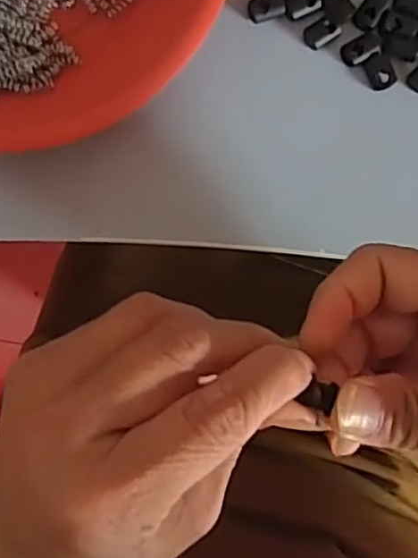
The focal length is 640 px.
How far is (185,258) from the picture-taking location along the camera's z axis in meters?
0.450

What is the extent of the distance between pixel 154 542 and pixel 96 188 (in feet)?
0.484

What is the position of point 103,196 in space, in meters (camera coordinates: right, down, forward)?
(-0.047, -0.037, 0.279)

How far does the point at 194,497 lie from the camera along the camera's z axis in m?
0.202

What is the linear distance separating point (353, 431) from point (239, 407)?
0.044 meters

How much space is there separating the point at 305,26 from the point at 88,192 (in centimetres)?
12.1

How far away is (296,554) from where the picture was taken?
0.329m

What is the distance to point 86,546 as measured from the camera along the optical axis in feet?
0.530

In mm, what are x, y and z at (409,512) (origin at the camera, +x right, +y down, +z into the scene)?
(121, 141, 412)

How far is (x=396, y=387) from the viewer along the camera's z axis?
0.693 feet

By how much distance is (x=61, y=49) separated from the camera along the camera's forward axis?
265 mm

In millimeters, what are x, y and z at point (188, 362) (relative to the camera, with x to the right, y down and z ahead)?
(-6, 23, 183)

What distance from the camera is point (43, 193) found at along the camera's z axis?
0.275 m

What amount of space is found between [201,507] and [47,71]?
181mm

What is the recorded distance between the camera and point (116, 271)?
0.445 m

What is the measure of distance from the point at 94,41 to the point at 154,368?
15.8 cm

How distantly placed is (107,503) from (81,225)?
146mm

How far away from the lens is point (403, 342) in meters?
0.238
